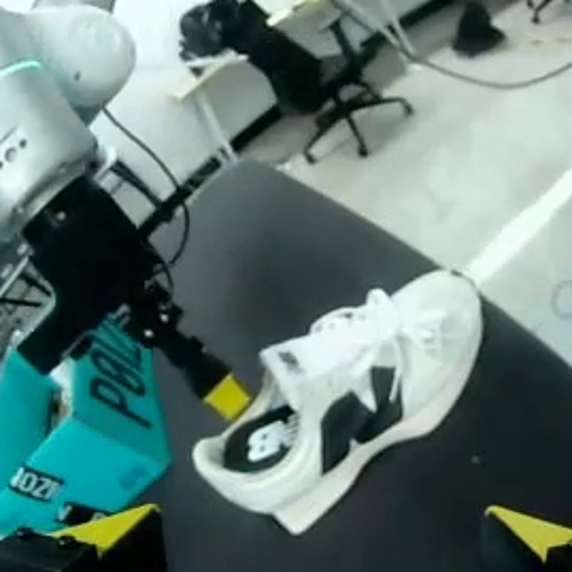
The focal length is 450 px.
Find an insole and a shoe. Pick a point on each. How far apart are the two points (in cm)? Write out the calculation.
Insole: pixel (264, 439), depth ~ 37.7 cm
Shoe: pixel (377, 373), depth ~ 36.6 cm
Gap in the image plane ~ 11.1 cm
Depth gap = 37.7 - 36.6 = 1.1 cm
Total distance = sqrt(gap in the image plane**2 + depth gap**2) = sqrt(11.1**2 + 1.1**2) = 11.2 cm
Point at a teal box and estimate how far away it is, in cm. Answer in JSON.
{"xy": [56, 479], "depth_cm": 46.9}
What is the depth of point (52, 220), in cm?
22.5
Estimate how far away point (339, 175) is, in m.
2.23
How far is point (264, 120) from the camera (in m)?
3.06
